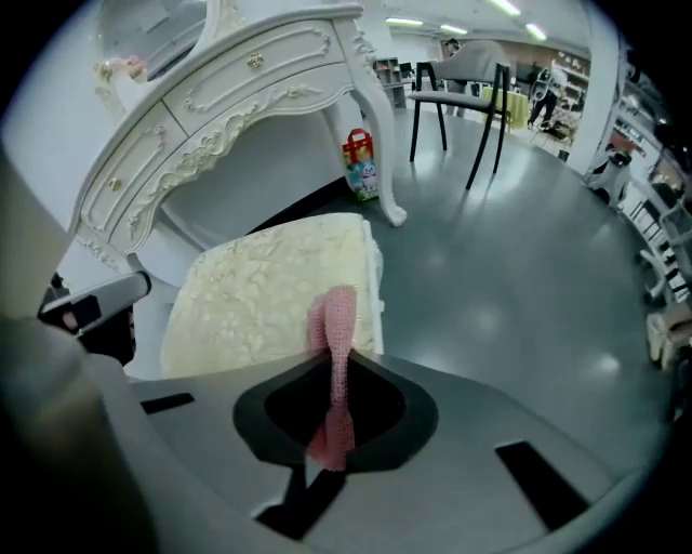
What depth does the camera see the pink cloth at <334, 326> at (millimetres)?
102 millimetres
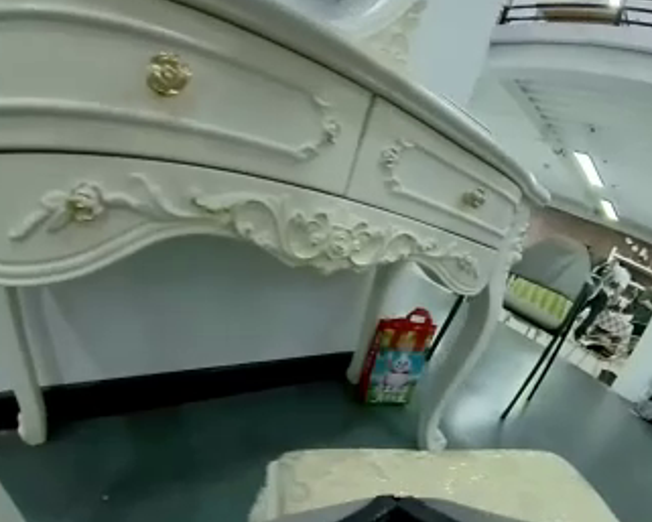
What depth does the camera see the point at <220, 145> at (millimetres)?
268 millimetres
